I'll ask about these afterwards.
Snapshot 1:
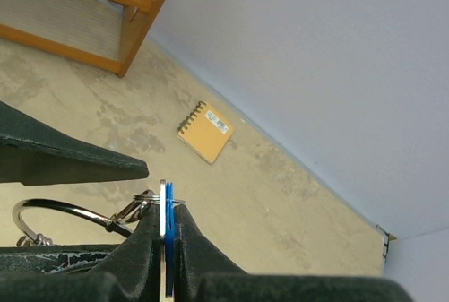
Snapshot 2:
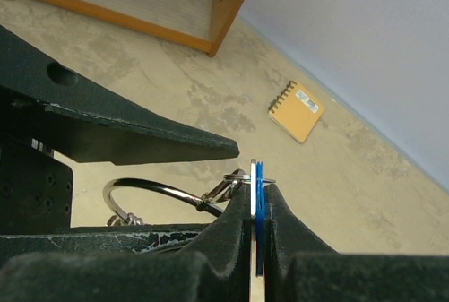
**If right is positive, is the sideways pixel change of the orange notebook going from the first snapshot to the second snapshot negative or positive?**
Positive

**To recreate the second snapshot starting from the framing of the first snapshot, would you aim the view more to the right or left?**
Left

